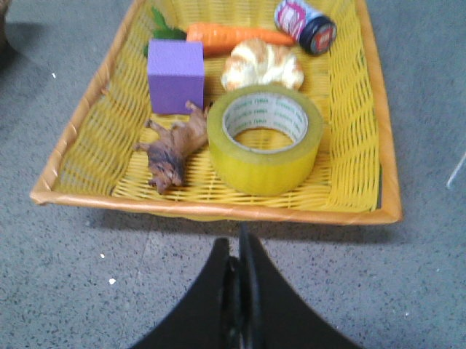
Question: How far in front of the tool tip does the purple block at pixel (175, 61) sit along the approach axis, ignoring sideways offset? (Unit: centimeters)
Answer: about 30.7 cm

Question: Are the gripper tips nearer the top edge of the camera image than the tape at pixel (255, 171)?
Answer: no

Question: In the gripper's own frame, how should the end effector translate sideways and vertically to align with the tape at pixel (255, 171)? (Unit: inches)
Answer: 0.7 in to the right, 1.7 in down

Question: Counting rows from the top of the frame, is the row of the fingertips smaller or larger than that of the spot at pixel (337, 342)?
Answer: smaller

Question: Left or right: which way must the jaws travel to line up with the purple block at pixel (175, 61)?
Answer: left

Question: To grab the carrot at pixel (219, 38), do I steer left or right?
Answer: left

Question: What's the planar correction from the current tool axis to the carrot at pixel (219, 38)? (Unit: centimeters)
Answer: 2.0 cm to the left, 6.3 cm up

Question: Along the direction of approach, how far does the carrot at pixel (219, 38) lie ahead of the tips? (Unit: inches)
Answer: about 15.3 in

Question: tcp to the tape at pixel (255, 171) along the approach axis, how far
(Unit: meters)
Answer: about 0.197 m

